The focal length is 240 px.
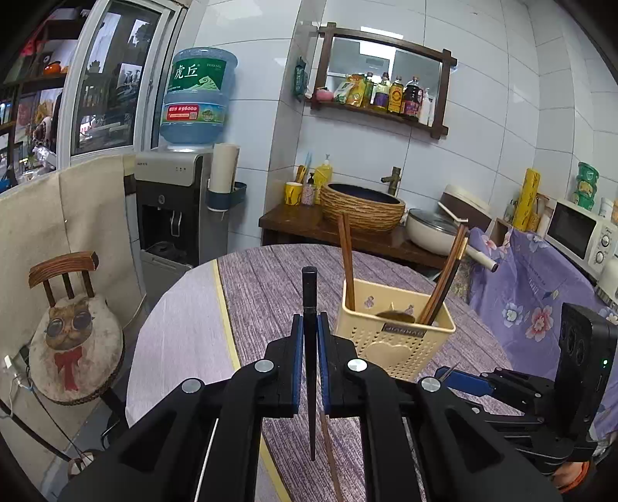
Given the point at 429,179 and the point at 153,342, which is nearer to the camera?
the point at 153,342

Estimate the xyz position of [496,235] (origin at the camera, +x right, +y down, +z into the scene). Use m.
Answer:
(1.151, -0.148, 1.120)

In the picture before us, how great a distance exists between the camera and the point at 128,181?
2.246 feet

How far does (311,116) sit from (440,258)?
3.157ft

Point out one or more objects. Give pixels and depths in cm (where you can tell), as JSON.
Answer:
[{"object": "round table", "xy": [270, 286], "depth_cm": 51.5}, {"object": "pan", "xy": [433, 228], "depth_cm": 81.0}, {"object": "woven basin", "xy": [363, 205], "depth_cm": 85.2}, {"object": "water dispenser", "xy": [174, 209]}, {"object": "black chopstick", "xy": [309, 294]}, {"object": "cat cushion", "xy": [73, 336]}]

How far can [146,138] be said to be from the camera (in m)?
0.72

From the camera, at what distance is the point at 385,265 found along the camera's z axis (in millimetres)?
713

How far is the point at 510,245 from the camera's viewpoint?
3.060ft

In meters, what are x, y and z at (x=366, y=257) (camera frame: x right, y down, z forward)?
(0.178, -0.005, 0.733)

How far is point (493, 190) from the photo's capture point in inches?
41.73

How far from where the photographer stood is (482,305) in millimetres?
746

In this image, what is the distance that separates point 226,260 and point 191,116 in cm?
52.3

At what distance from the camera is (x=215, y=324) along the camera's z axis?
379 mm

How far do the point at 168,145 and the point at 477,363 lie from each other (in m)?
1.16

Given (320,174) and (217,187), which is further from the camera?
(320,174)

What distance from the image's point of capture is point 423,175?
3.710 ft

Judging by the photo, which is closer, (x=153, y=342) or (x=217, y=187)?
(x=153, y=342)

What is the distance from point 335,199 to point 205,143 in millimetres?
546
